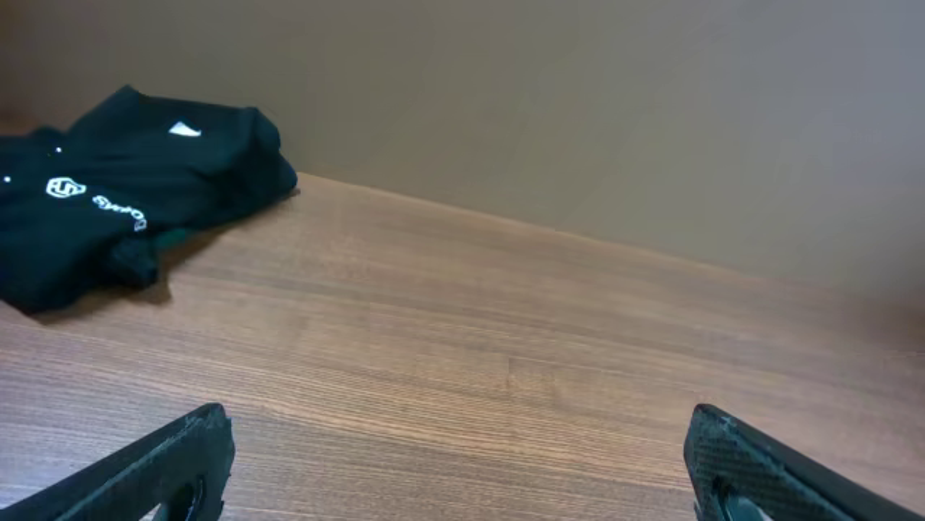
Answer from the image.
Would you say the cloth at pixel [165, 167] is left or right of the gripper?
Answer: Left.
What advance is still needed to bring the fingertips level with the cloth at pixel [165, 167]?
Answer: 0.346 m.
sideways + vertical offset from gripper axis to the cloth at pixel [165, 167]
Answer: 0.272 m left, 0.037 m down.
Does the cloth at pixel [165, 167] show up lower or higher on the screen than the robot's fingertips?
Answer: Higher.
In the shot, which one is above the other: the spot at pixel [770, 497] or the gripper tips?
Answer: The gripper tips.
